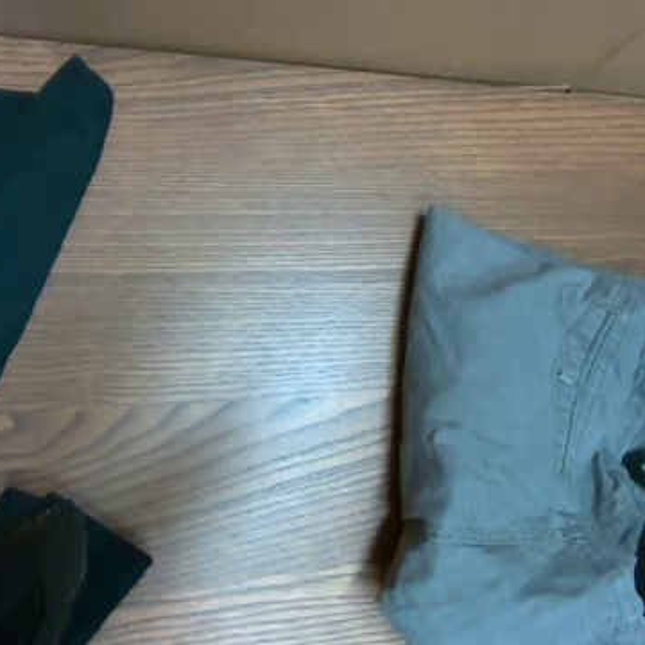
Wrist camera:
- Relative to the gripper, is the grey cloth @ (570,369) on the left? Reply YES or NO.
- NO.
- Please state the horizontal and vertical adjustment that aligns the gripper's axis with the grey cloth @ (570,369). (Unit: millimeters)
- 158 millimeters right, 155 millimeters down.
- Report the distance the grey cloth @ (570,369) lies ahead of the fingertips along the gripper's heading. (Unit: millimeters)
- 314 millimeters.
